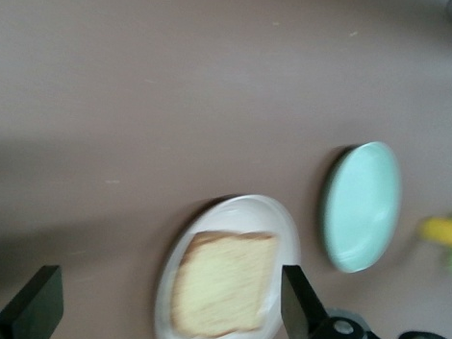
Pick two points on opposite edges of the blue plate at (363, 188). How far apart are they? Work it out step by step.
Actual size ≈ 19.9 cm
Opposite edges: (357, 269), (365, 144)
Apparent size = √((365 - 357)² + (269 - 144)²) = 125 px
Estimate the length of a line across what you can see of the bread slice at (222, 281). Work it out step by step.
Actual size ≈ 12.1 cm
Opposite edges: (215, 338), (229, 233)
Apparent size = √((229 - 215)² + (338 - 233)²) = 106 px
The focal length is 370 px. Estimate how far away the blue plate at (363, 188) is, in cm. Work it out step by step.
Distance from the camera = focal length × actual size / apparent size = 370 × 19.9 / 125 = 58.9 cm
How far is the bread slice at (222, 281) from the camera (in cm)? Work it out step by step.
Distance from the camera = focal length × actual size / apparent size = 370 × 12.1 / 106 = 42.2 cm
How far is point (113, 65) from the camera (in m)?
0.33
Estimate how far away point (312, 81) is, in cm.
50.9
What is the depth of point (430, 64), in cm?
75.4
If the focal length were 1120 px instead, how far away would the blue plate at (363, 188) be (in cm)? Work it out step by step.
Distance from the camera = focal length × actual size / apparent size = 1120 × 19.9 / 125 = 178.3 cm
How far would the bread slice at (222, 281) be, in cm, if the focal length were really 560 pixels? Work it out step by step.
Distance from the camera = focal length × actual size / apparent size = 560 × 12.1 / 106 = 63.9 cm
